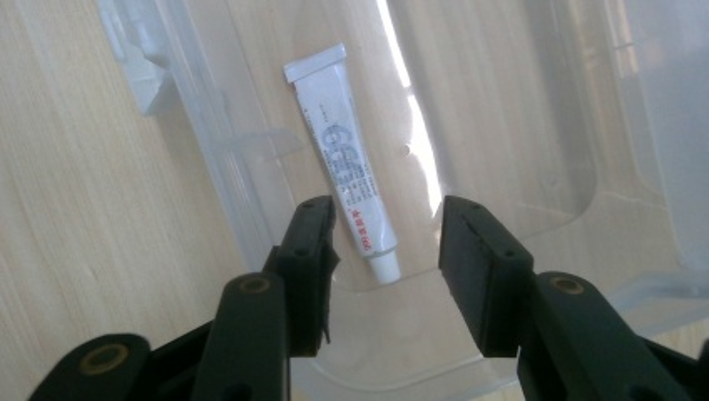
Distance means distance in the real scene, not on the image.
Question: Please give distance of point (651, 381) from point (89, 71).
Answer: 25.0 cm

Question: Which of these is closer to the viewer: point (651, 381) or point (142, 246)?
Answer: point (651, 381)

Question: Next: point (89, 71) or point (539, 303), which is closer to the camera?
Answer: point (539, 303)

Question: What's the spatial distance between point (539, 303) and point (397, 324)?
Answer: 16.6 cm

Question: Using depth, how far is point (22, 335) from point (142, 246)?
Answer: 8.6 cm

